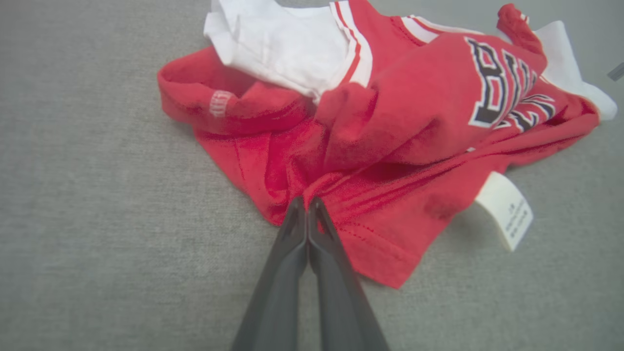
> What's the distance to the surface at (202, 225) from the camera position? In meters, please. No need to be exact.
0.11 m
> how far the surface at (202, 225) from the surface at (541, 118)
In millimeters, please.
227 mm
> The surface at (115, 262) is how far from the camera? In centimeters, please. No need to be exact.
9 cm
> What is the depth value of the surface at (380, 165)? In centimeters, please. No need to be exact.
12 cm
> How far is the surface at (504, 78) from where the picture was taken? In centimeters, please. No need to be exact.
13 cm
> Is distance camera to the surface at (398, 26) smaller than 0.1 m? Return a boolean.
False
